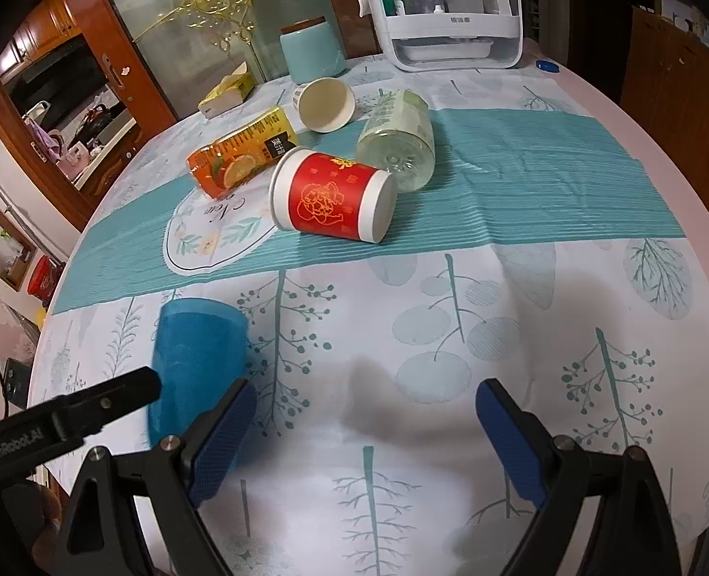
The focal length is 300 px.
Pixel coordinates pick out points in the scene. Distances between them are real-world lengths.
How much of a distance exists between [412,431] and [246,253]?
19.9 cm

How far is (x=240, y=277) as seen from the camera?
0.777 feet

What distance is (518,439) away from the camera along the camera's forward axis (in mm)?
72

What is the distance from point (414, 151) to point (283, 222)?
11.2 cm

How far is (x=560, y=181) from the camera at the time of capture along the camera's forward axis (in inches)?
8.36

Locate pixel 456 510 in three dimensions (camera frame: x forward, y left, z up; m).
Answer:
(0.117, -0.053, -0.118)

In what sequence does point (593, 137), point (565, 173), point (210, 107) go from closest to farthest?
point (565, 173) < point (593, 137) < point (210, 107)

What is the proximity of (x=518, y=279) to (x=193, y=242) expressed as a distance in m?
0.309

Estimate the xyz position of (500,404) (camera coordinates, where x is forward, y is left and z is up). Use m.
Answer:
(0.087, -0.051, -0.040)

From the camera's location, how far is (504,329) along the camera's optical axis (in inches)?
6.43

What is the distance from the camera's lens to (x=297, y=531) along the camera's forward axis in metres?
0.128

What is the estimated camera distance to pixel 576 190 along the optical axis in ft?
0.666

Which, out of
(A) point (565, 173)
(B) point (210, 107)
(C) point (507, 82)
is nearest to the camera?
(A) point (565, 173)

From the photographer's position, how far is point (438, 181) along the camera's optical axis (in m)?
0.241

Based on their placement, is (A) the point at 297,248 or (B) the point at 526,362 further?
(A) the point at 297,248

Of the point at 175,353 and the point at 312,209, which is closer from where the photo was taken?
the point at 175,353

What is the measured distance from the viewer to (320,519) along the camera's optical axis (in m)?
0.130

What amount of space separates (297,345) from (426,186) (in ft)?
0.553

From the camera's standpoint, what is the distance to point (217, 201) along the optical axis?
312 millimetres

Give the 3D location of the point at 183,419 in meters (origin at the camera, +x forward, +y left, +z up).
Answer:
(0.125, 0.091, -0.068)

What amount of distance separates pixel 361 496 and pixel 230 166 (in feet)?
1.049

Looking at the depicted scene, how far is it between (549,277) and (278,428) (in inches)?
8.10

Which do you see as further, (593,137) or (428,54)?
(428,54)
